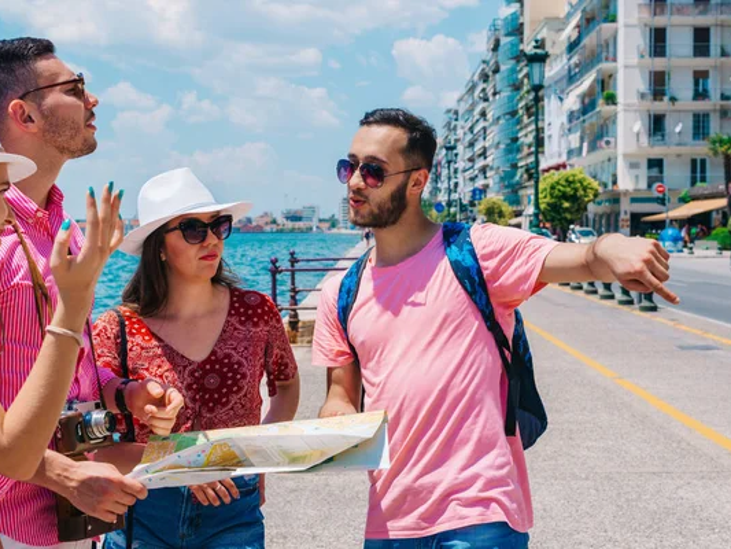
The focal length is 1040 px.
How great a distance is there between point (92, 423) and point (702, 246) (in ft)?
198

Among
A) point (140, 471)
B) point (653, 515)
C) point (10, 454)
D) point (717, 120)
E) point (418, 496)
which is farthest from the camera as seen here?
point (717, 120)

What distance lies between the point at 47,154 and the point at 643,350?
11552 millimetres

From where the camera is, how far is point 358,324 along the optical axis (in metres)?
3.35

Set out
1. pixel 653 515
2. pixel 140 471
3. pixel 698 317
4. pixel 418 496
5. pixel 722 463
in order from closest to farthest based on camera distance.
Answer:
pixel 140 471 < pixel 418 496 < pixel 653 515 < pixel 722 463 < pixel 698 317

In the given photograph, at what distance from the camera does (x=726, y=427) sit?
322 inches

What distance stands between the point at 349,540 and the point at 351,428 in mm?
2962

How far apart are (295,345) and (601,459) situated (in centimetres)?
815

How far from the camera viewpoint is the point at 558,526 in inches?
222

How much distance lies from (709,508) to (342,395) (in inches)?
130

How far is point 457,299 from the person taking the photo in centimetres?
327

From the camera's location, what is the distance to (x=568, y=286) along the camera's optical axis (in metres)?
30.0

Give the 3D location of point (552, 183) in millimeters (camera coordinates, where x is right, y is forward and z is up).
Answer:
(13899, 77533, 6797)

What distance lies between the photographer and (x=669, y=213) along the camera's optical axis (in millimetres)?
68249

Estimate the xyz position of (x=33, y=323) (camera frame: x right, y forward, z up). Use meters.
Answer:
(-0.79, 2.46, -0.12)

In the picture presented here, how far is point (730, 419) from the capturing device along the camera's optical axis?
8.52 meters

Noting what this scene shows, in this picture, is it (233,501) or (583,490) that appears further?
(583,490)

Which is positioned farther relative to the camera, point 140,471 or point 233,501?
point 233,501

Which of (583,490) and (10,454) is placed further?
(583,490)

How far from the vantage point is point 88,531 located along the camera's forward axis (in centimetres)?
250

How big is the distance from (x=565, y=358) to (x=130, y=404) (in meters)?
10.4

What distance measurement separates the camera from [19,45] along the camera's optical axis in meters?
2.94

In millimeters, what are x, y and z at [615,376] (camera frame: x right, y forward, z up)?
(2647, 11042, -1084)
